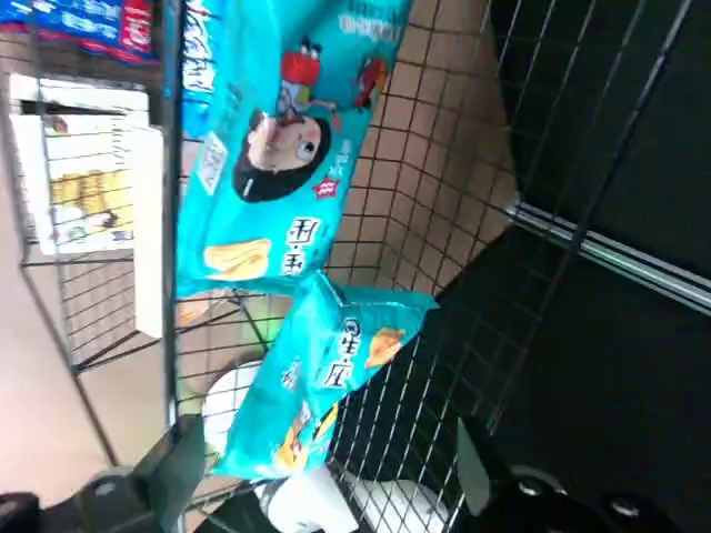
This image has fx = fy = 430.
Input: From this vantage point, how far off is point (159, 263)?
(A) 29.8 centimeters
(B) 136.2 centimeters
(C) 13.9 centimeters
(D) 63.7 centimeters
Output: A
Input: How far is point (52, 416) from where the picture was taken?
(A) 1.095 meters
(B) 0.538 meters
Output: B
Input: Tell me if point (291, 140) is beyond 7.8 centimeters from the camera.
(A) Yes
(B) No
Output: A
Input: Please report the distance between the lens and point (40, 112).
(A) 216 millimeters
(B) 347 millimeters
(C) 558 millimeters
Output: B
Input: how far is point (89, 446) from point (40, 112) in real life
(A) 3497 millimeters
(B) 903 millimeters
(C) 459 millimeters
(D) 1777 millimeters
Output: C
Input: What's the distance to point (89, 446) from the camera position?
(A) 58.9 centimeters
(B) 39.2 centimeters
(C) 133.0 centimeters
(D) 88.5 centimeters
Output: A
